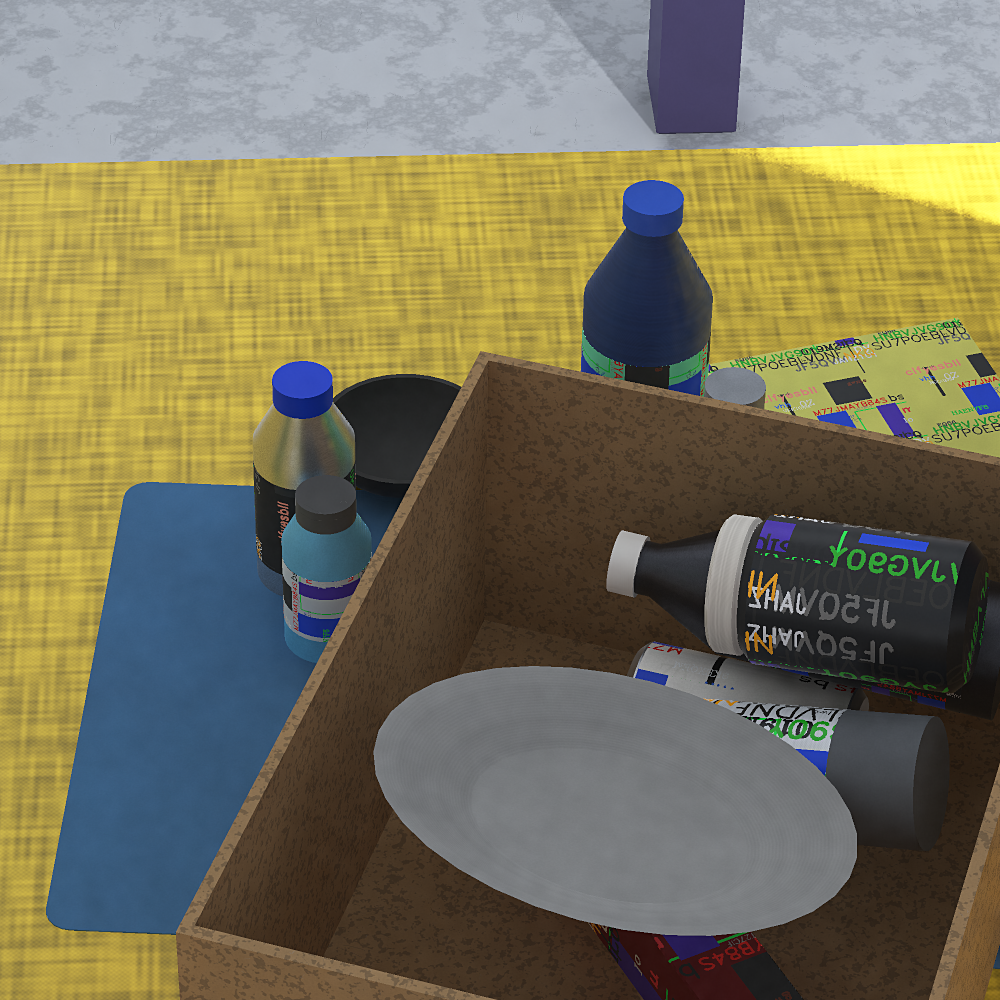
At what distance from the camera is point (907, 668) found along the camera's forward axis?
1609mm

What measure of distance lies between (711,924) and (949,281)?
27.57 inches

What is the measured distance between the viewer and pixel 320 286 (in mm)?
2064

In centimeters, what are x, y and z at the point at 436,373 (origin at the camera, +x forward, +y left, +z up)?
(200.4, 3.5, 7.0)

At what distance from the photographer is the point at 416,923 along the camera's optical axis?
1682 mm

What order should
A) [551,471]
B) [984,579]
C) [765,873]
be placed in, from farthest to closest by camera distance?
1. [551,471]
2. [984,579]
3. [765,873]

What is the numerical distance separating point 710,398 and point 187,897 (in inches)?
13.39

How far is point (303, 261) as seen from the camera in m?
2.082

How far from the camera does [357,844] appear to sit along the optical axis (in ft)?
5.525

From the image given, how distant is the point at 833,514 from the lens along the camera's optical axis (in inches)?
68.11

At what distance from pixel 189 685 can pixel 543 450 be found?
216 millimetres

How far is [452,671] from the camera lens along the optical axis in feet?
5.902

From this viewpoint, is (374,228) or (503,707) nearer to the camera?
(503,707)

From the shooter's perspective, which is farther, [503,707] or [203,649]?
[203,649]

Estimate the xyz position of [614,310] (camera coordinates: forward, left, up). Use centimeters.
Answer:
(180.6, -5.7, 9.4)

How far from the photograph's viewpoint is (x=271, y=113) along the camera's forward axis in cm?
327.6

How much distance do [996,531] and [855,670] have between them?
0.128m
